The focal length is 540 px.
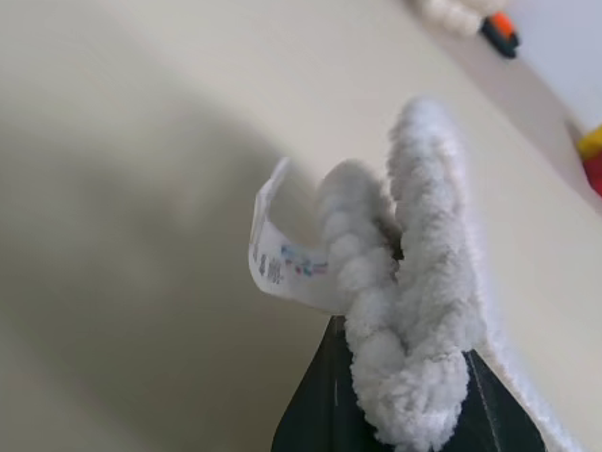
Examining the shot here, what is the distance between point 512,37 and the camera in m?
0.544

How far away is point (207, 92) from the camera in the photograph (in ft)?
0.615

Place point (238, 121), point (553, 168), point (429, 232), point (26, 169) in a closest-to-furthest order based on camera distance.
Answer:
point (429, 232) → point (26, 169) → point (238, 121) → point (553, 168)

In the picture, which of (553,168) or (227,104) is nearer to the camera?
(227,104)

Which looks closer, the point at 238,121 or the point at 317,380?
the point at 317,380

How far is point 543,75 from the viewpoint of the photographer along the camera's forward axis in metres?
0.590

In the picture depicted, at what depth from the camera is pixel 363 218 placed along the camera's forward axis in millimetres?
92

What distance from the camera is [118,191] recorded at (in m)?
0.138

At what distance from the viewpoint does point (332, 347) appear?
2.75 inches

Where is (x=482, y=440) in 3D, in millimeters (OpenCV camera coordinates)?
(21, 24, 58)

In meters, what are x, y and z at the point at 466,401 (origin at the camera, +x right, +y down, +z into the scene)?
(0.020, 0.021, 0.062)

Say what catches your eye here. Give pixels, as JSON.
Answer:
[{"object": "small label", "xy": [283, 256]}]

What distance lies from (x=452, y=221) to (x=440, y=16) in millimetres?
397

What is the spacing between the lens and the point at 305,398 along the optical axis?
2.56 inches

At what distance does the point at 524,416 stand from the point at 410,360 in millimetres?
15

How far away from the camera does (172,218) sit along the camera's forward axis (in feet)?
0.470

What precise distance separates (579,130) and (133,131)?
1.866 feet
